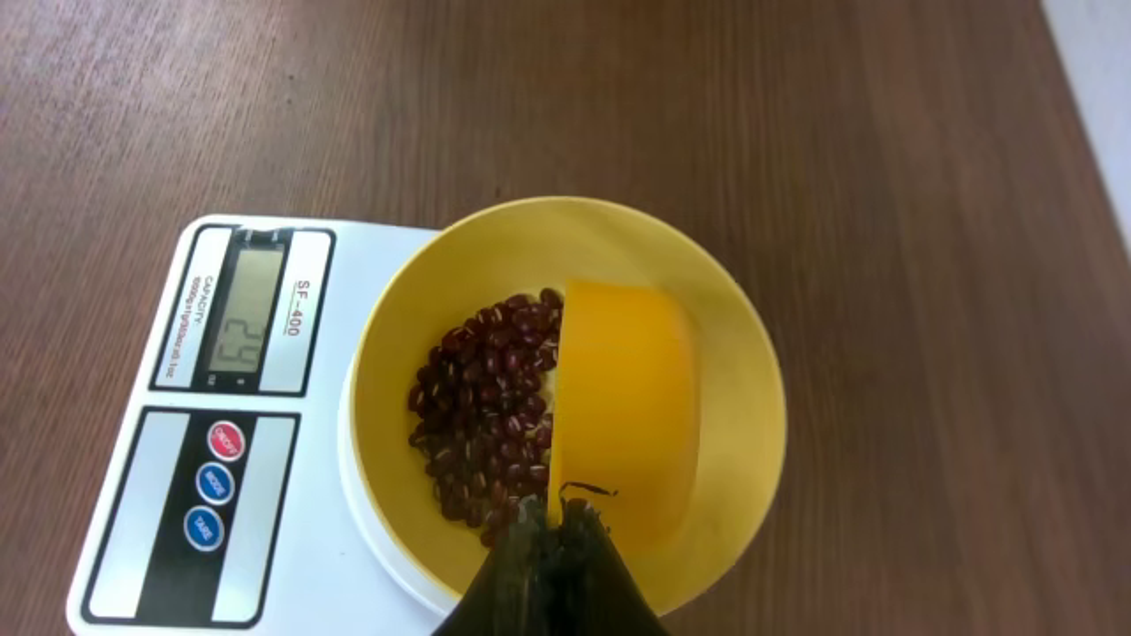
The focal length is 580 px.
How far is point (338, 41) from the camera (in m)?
0.290
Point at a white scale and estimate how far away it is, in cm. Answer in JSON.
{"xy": [230, 550], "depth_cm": 18.5}
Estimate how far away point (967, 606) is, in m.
0.241
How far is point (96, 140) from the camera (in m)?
0.249
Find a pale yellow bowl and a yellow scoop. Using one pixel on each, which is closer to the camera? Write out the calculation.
Pale yellow bowl: at (536, 244), depth ≈ 19.0 cm
Yellow scoop: at (626, 403), depth ≈ 11.8 cm
Depths: 11.8 < 19.0
Closer: yellow scoop
